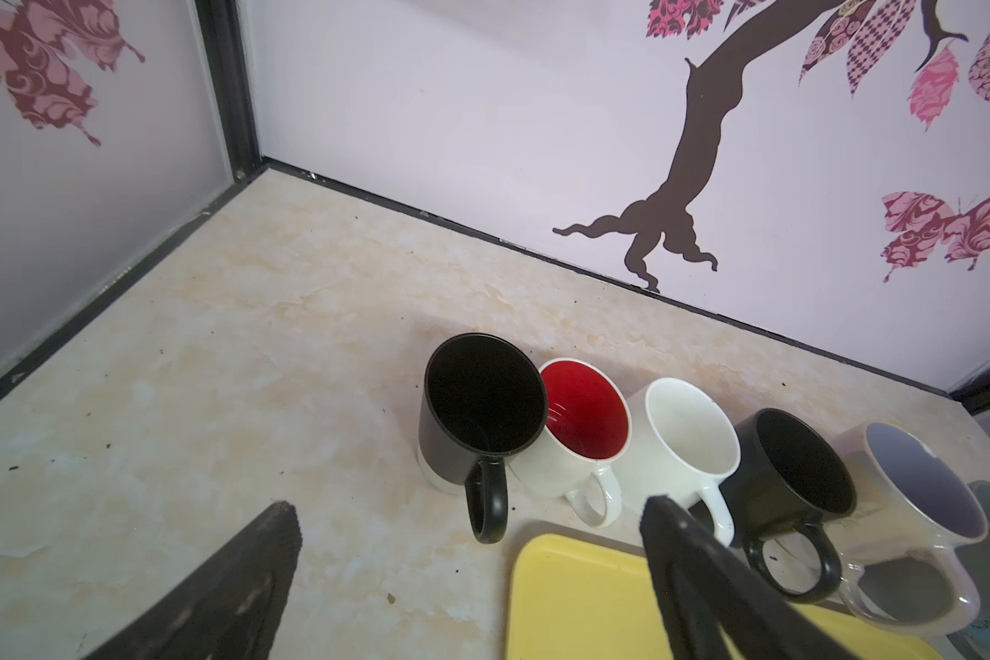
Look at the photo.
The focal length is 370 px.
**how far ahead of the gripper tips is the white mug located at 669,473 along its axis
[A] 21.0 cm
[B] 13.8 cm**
B

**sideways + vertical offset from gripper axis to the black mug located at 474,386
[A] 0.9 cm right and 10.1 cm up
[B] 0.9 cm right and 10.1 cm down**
B

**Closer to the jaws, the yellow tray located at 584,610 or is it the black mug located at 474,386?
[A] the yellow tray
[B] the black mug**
B

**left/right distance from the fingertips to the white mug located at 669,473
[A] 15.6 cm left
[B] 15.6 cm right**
B

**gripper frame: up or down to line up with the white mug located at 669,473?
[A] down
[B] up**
A

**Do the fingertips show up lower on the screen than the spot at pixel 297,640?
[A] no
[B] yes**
A

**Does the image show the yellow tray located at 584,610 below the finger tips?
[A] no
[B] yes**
B

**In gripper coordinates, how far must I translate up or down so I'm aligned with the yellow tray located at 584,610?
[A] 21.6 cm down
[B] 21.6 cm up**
A

